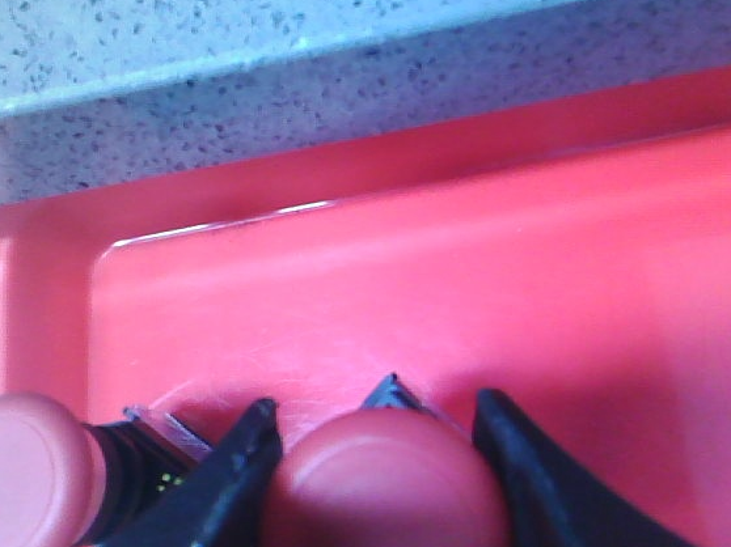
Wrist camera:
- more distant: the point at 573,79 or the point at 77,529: the point at 573,79
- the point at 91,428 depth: 15.3 cm
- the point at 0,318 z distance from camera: 20.3 cm
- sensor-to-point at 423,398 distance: 20.0 cm
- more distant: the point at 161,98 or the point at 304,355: the point at 304,355
